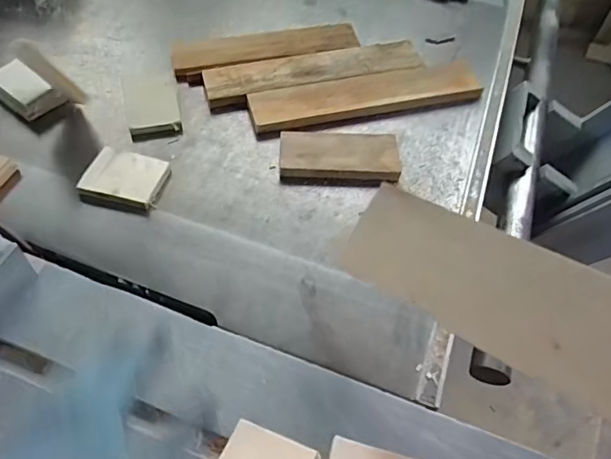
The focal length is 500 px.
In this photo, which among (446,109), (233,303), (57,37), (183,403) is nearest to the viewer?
(183,403)

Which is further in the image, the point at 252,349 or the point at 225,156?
the point at 225,156

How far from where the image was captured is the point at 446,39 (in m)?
0.72

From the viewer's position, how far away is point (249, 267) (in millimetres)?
513

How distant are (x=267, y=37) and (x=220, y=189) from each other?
0.26 metres

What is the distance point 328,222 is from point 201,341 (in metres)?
0.19

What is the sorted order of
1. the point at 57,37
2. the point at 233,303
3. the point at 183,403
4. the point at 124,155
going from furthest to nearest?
the point at 57,37 → the point at 124,155 → the point at 233,303 → the point at 183,403

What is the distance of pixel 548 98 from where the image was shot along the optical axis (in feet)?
2.32

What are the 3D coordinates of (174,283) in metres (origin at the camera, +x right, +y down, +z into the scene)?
(-0.132, 0.054, 0.499)

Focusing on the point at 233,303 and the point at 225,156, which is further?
the point at 225,156

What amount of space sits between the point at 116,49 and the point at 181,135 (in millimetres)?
192

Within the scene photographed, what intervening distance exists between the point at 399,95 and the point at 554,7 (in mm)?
392

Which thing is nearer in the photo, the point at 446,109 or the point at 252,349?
the point at 252,349

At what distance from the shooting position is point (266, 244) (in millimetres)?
528

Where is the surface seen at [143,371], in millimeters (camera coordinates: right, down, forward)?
(-144, 126, 439)

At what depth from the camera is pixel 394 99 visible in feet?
2.08

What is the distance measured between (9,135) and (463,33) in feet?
2.10

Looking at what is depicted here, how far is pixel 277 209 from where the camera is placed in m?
0.55

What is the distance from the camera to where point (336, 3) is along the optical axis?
77.5 centimetres

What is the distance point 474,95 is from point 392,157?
159mm

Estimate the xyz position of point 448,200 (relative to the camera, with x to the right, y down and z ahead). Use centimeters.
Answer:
(16.0, -3.3, 56.9)

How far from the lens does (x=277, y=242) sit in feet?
1.74

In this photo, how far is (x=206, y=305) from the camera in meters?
0.48
